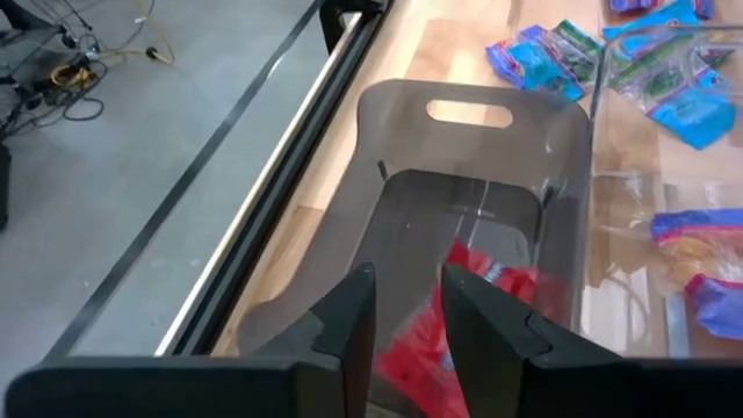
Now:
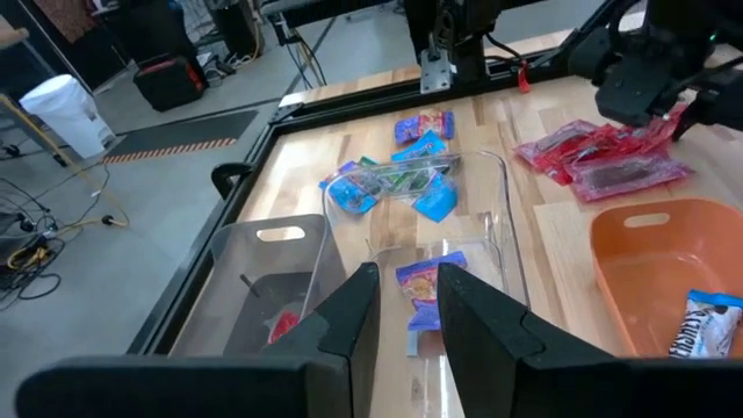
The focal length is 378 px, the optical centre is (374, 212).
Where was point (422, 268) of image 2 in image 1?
[692, 222]
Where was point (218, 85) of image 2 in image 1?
out of view
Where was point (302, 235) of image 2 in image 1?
[507, 122]
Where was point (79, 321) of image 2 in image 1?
[121, 153]
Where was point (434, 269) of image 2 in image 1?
[718, 230]
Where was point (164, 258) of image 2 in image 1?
[208, 107]
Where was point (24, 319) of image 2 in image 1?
[70, 140]
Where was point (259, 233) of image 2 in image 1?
[432, 105]
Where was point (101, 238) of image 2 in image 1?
[145, 72]
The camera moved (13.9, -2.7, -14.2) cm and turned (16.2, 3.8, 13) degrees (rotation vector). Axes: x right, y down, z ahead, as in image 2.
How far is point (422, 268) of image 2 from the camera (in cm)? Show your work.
Same point in image 1: (692, 222)
Lens distortion: small
Without the rotation = (692, 222) rotated by (-16.2, -3.8, -13) degrees = (664, 260)
Disparity in x = 664 - 422 = 242 px
Pixels from centre = 664 - 374 = 290 px
Depth = (focal length * move right - pixels from centre * move ahead) / disparity = (378 * 13.9 - 290 * (-14.2)) / 242 = (5254.2 - (-4118)) / 242 = 9372.2 / 242 = 38.7 cm
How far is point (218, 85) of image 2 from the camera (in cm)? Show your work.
Same point in image 1: out of view, so can't triangulate
Depth by eye ≈ 409.6 cm
